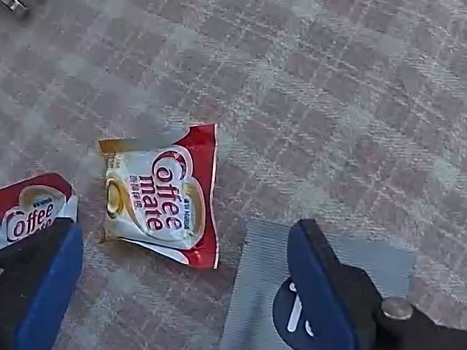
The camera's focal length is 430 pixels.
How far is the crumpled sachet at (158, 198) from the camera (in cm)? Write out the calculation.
Actual size ≈ 5.5 cm
Edge pixels: (157, 134), (159, 253)
Apparent size = √((159 − 157)² + (253 − 134)²) = 119 px
Depth = focal length × actual size ÷ apparent size = 430 × 5.5 ÷ 119 = 19.9 cm
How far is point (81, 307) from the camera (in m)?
0.192
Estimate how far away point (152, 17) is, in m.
0.226
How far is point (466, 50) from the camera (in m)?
0.172
